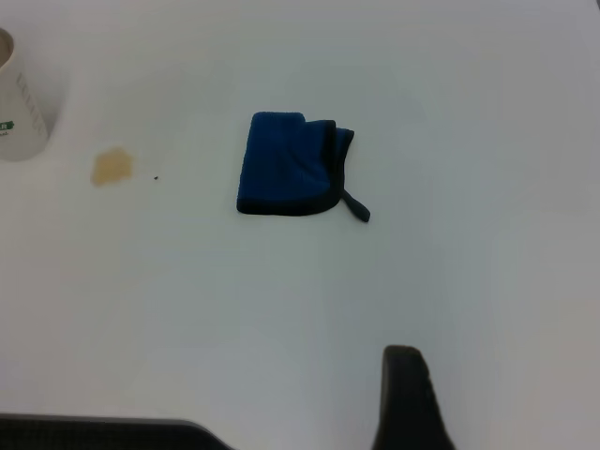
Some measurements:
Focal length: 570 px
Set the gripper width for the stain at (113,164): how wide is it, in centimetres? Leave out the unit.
4.2
